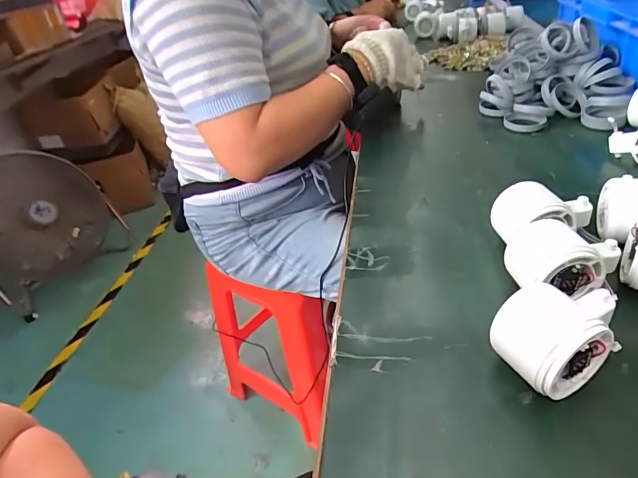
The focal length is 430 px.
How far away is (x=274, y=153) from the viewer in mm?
561

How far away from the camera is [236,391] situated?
1170mm

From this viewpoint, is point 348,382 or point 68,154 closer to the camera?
point 348,382

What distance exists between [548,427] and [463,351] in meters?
0.071

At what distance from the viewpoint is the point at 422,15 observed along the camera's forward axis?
3.752ft

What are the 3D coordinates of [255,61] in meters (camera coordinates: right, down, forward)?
(-0.079, -0.227, 0.560)

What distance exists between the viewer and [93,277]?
173.6 centimetres

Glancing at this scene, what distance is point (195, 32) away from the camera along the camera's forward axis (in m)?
0.511

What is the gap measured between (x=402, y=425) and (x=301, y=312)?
0.601 metres

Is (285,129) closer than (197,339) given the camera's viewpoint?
Yes

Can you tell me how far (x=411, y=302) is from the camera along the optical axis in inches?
13.98

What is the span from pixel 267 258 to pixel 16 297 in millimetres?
1275

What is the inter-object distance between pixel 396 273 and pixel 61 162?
1.658m

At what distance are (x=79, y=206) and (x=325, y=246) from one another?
135.9 cm

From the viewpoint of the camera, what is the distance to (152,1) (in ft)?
1.728

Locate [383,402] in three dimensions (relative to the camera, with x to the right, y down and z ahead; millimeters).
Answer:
(42, 107, 281)

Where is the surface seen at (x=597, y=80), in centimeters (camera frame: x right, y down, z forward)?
(42.4, -24.2, 62.0)

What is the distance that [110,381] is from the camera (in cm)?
144.7

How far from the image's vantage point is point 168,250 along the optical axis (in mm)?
1822

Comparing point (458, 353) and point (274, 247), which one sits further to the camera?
point (274, 247)

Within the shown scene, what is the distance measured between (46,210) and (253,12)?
1279mm

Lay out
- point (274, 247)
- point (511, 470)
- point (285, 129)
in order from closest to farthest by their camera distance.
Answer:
point (511, 470), point (285, 129), point (274, 247)

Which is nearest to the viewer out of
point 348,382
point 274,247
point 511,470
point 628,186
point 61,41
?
point 511,470
